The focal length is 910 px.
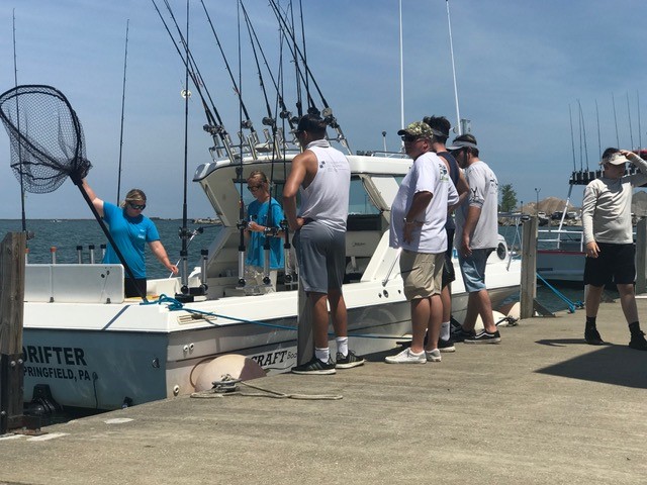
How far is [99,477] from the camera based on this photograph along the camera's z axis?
3.85m

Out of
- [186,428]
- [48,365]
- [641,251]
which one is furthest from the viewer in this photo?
[641,251]

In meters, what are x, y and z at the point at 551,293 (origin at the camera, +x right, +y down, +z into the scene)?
(7.64, 1.71, 30.50)

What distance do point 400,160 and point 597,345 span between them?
343cm

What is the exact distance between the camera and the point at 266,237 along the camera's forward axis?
894 cm

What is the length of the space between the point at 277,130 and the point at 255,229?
5.34ft

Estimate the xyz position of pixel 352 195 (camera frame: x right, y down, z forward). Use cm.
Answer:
(33, -54, 1043)

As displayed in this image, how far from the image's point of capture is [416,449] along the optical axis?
4289mm

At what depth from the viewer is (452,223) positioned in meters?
7.84

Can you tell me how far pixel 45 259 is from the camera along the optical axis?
1337 inches

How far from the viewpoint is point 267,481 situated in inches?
149

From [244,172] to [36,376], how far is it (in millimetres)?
3532

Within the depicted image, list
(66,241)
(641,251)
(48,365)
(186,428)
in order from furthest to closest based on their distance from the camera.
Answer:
(66,241), (641,251), (48,365), (186,428)

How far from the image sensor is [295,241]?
6.59 meters

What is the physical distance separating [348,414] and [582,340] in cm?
399

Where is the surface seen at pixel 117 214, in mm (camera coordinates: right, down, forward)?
(-1832, -248, 8102)

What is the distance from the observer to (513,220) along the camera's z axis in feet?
41.6

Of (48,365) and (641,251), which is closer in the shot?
(48,365)

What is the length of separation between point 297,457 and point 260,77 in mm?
7971

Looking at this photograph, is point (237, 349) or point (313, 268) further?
point (237, 349)

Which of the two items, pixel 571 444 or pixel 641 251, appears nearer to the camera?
pixel 571 444

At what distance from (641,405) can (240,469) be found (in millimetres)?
2612

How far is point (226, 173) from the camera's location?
10156 mm
